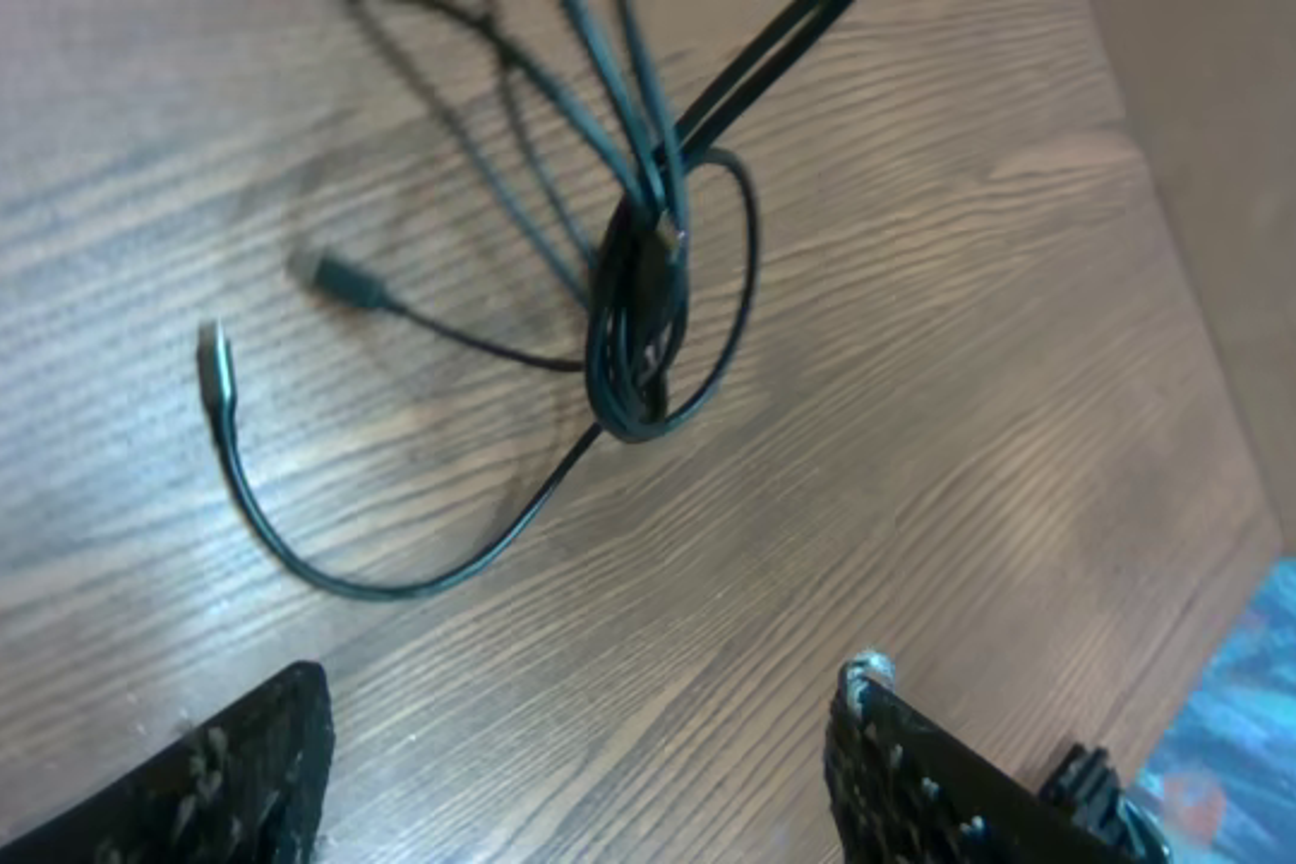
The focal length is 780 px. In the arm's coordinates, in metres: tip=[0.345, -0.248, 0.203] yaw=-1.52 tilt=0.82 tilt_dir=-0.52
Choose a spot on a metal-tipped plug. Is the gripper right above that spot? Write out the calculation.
Metal-tipped plug: at (217, 370)
Going straight down, the gripper lands at: (280, 631)
Offset right in the picture ~ -0.030 m
Offset up in the picture ~ 0.091 m
Picture right, in the arm's axes = (cos(yaw), sin(yaw)) = (cos(-1.52), sin(-1.52)) = (0.051, -0.999)
Picture up, in the arm's axes = (-sin(yaw), cos(yaw)) = (0.999, 0.051)
Move = offset right * picture right + offset up * picture up = -0.030 * (0.051, -0.999) + 0.091 * (0.999, 0.051) = (0.089, 0.035) m
Target = tip + move = (0.345, -0.248) + (0.089, 0.035) = (0.434, -0.213) m
Distance to move = sqrt(0.089**2 + 0.035**2) = 0.096 m
Lined up (within 0.02 m)? 0.096 >= 0.02, so no
